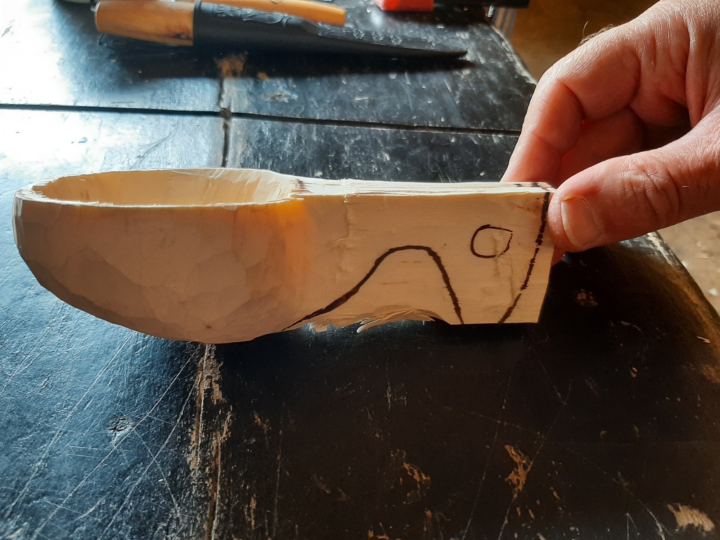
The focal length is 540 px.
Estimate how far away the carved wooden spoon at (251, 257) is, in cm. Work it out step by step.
Edges: (16, 246), (553, 246)
Real span parallel to the image plane ≈ 19.2 cm
Apparent span = 553 - 16 = 537 px
Distance = focal length * real span / apparent span = 540 * 19.2 / 537 = 19.3 cm
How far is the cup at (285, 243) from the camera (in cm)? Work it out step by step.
Edges: (16, 247), (553, 247)
Real span parallel to the image plane ≈ 19.2 cm
Apparent span = 553 - 16 = 537 px
Distance = focal length * real span / apparent span = 540 * 19.2 / 537 = 19.3 cm
